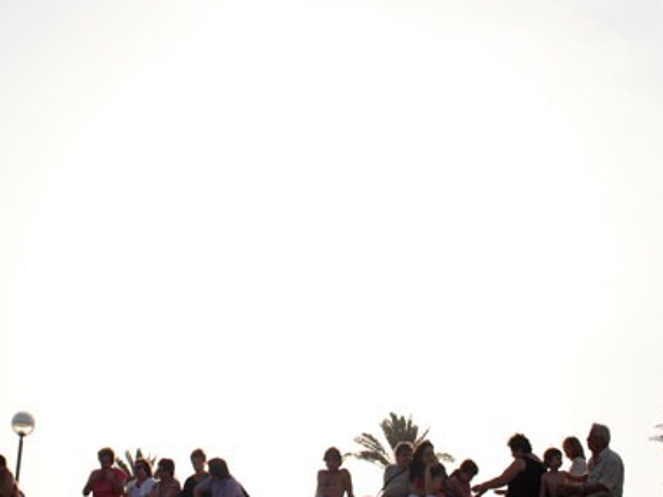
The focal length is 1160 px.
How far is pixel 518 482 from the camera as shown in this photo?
10.9m

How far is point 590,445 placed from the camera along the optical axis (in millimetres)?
10466

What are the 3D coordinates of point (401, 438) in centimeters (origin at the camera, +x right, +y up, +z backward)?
(211, -574, -3514)

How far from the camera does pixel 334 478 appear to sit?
1157 centimetres

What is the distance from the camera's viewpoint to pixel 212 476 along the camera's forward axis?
1202 centimetres

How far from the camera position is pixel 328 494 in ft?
37.7

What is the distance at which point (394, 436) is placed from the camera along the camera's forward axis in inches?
1376

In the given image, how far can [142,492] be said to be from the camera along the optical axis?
41.7ft

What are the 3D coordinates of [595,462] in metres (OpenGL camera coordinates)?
(2.35, -1.91, -10.35)

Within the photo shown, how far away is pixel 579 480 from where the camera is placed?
10.8m

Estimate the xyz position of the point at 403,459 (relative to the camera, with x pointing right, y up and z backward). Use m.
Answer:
(0.70, -2.07, -11.40)

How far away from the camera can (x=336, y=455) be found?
456 inches
